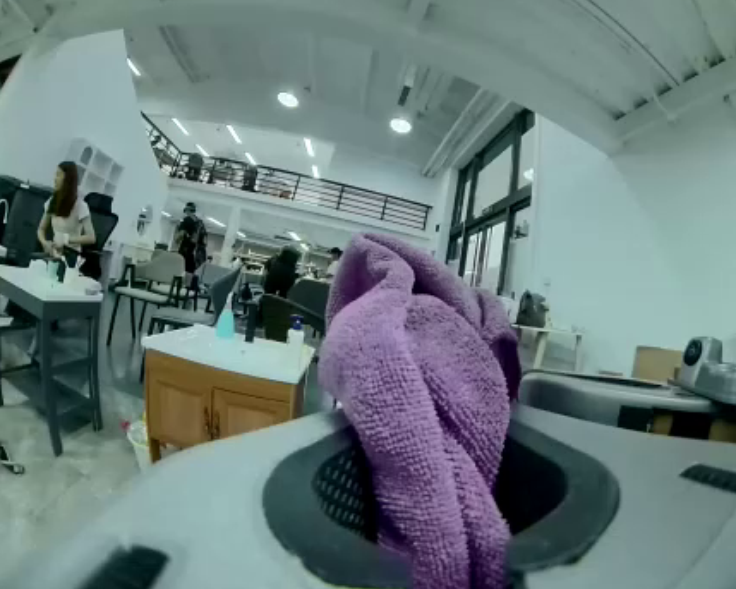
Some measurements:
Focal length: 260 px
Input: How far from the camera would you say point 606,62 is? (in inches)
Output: Its depth is about 34.9 inches.
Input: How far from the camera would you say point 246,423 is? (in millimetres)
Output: Roughly 891 millimetres from the viewpoint.
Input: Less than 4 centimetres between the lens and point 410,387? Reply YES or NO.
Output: NO.
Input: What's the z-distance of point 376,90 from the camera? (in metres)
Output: Looks like 4.376 metres.
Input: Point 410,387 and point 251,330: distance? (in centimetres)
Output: They're about 127.1 centimetres apart.
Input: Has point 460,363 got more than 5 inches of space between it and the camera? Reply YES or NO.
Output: NO.
